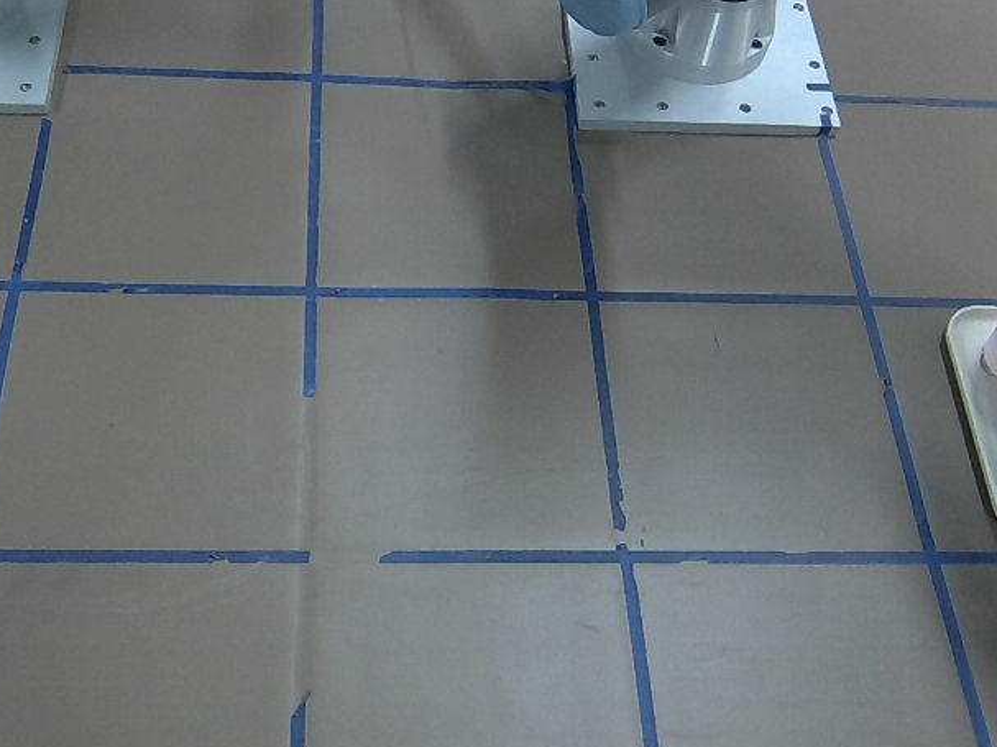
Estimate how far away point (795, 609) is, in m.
0.85
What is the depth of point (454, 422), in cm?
91.0
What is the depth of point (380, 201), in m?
1.02
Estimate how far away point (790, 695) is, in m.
0.82
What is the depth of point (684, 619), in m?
0.84
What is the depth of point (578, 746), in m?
0.79
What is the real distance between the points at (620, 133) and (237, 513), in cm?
51.6
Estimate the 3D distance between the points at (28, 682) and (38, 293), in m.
0.33
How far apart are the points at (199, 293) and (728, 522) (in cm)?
46.6
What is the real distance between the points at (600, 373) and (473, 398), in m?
0.11
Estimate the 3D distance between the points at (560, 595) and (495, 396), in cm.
17.5
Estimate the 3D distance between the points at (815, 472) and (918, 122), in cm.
40.9
